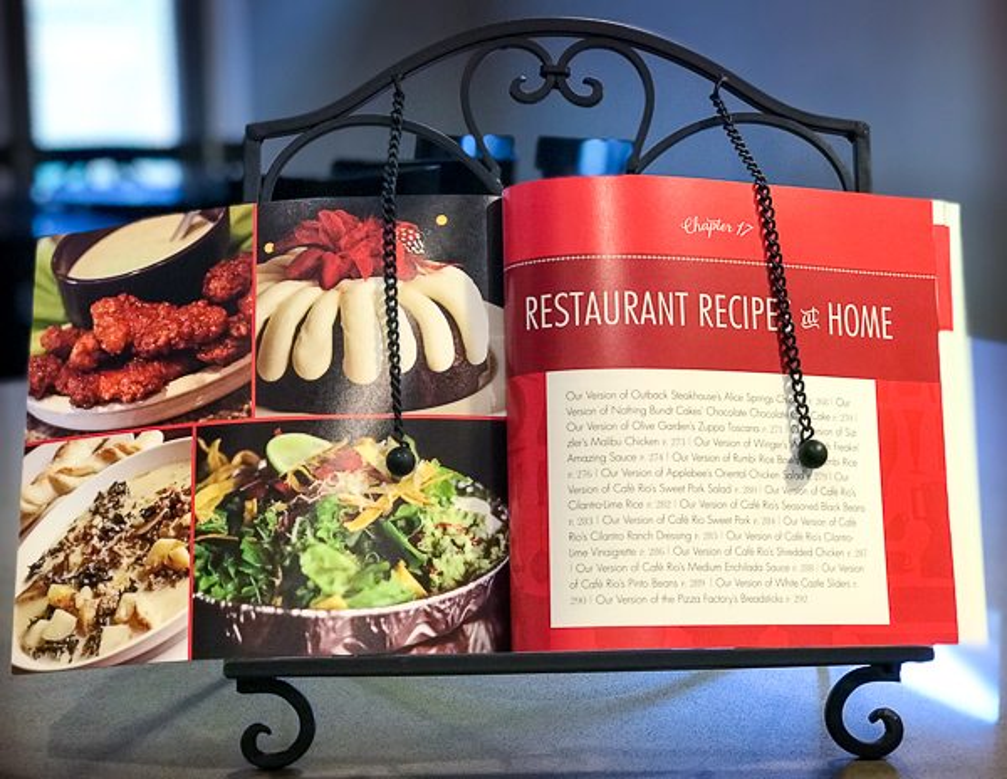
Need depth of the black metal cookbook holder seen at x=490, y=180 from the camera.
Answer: 90.4 cm
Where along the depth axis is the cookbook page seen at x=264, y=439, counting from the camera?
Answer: 84.9 cm
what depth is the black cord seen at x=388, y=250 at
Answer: 86.2 cm
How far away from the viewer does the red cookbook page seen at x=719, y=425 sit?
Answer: 84.2 cm
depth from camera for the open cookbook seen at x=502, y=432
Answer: 85.4 cm
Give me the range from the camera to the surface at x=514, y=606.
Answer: 83.6 cm
